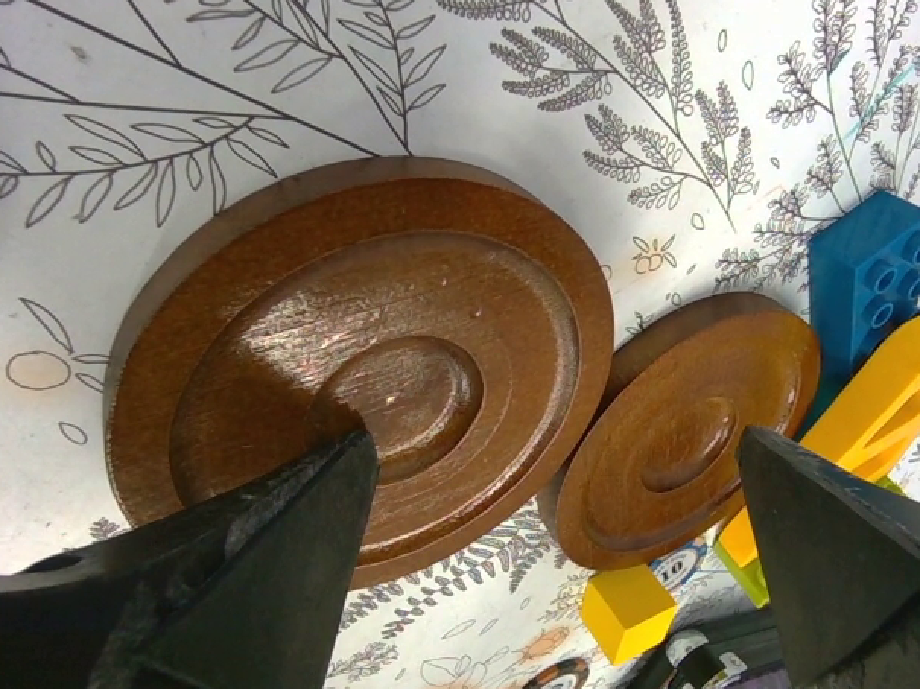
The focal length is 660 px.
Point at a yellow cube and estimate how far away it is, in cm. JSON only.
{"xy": [630, 607], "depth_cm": 24.5}
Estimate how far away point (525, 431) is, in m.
0.169
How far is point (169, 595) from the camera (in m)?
0.073
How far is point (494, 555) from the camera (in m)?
0.212
